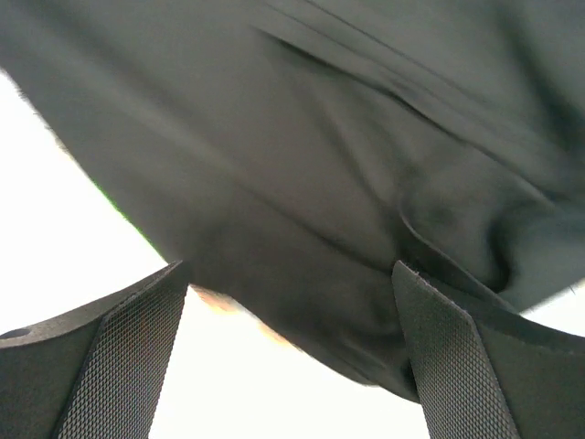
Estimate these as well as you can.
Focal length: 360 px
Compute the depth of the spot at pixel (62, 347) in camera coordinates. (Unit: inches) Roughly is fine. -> 3 in
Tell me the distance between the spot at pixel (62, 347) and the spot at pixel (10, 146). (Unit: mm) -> 160 mm
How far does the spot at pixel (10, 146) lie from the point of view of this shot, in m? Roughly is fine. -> 0.18 m
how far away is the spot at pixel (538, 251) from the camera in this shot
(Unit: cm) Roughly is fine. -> 13 cm
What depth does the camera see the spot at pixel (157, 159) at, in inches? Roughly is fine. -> 6 in
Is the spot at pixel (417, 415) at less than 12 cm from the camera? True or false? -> false
